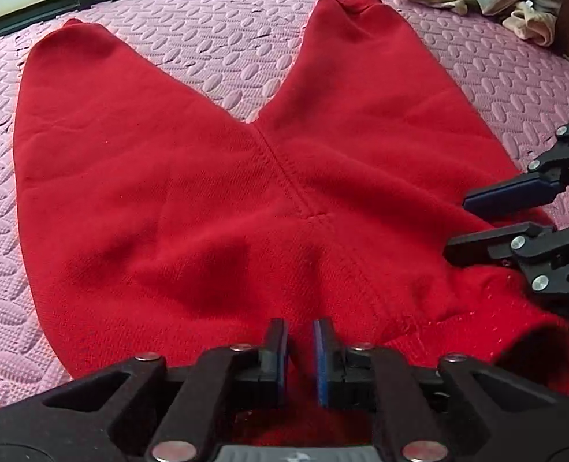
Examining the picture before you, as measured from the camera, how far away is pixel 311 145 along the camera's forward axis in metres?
0.256

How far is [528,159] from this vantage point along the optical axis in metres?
0.300

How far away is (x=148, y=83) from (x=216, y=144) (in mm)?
113

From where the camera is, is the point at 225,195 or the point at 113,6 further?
the point at 113,6

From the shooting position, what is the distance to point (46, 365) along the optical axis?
0.180 meters

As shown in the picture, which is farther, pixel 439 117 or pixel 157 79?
pixel 157 79

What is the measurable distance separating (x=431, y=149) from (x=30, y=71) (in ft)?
1.188

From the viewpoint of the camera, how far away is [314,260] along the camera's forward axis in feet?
0.609

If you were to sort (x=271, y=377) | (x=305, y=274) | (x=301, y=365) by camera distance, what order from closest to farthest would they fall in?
1. (x=271, y=377)
2. (x=301, y=365)
3. (x=305, y=274)

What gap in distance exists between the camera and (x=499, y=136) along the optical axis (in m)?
0.319

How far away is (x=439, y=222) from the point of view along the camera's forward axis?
21.2 cm

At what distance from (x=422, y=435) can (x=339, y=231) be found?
5.75 inches

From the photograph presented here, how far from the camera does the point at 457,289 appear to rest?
186 millimetres

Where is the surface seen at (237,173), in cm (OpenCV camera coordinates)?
(-2.7, -3.3, 24.4)

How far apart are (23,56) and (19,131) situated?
223mm

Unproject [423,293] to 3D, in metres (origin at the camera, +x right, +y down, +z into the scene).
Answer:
(0.062, 0.028, 0.182)

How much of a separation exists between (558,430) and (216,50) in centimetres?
43.4

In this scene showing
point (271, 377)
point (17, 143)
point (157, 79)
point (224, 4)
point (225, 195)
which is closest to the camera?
point (271, 377)

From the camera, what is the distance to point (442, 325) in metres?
0.161

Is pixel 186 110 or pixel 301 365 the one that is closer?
pixel 301 365

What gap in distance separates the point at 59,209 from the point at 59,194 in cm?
1.5

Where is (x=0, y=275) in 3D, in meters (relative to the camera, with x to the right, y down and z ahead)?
(-0.170, 0.027, 0.215)

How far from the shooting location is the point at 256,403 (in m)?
0.102
